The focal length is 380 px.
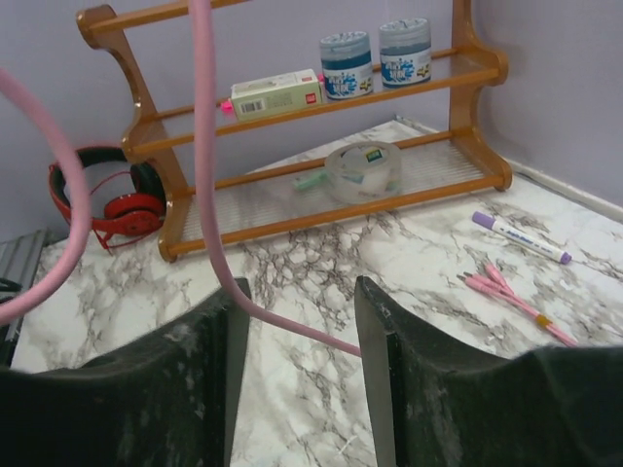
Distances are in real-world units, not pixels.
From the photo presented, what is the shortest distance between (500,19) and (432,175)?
229mm

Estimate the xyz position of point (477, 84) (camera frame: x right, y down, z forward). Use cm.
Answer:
(23.0, -21.5, 53.5)

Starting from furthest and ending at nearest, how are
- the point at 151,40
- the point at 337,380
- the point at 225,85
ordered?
the point at 225,85, the point at 151,40, the point at 337,380

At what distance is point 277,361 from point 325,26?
2.014 ft

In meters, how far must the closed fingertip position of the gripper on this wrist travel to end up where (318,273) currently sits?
0.324

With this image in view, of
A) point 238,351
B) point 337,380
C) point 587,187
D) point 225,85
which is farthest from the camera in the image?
point 225,85

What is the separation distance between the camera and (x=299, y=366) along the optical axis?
37.0 cm

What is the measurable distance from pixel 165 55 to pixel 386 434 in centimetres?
69.8

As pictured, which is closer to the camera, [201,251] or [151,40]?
[201,251]

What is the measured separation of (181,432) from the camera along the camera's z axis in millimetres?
75

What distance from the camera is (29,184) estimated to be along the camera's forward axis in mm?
648

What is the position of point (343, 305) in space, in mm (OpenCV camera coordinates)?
(32, 76, 423)

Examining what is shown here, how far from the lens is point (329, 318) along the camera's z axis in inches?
16.17

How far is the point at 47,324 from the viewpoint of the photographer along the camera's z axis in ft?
1.593

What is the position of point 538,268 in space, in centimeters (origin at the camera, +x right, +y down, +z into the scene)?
(24.6, 3.5, 41.5)

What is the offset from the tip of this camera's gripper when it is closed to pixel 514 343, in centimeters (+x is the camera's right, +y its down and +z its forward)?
(19.0, 7.9, 19.9)

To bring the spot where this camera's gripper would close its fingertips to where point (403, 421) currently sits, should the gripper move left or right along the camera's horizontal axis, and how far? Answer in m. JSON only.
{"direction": "right", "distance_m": 0.022}

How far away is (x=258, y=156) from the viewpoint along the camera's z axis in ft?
2.456

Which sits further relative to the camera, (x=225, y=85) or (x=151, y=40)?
(x=225, y=85)

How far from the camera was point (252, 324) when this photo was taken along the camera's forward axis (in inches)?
16.69

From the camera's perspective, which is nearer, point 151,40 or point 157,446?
point 157,446

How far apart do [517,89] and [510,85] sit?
14 mm

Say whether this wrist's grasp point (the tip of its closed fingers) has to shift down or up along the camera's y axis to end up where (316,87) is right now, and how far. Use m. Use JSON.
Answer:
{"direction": "up", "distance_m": 0.207}

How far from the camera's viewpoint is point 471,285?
0.407 m

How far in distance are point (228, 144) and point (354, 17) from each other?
1.117 feet

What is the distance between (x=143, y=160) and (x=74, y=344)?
242mm

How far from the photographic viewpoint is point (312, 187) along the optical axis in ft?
2.022
